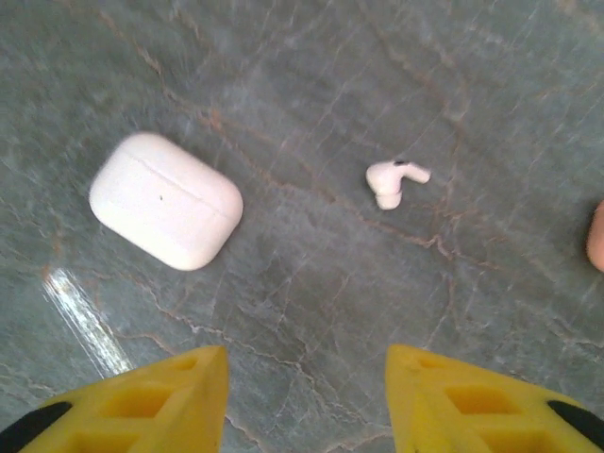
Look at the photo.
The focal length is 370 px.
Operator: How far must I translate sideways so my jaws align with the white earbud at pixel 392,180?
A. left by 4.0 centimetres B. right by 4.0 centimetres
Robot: B
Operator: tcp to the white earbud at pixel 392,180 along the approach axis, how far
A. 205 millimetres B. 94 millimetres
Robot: B
